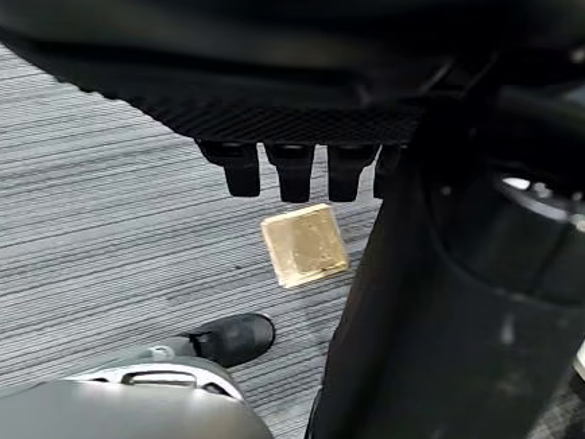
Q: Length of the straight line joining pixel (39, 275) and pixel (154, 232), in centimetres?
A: 15.4 cm
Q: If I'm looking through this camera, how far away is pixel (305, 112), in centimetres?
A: 7.6 cm
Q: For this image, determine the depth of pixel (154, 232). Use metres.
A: 0.604 m
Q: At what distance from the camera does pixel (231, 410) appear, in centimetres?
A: 8.0 cm
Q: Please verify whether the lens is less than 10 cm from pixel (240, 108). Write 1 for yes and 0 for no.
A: 1
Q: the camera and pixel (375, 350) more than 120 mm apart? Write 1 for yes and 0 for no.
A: 0
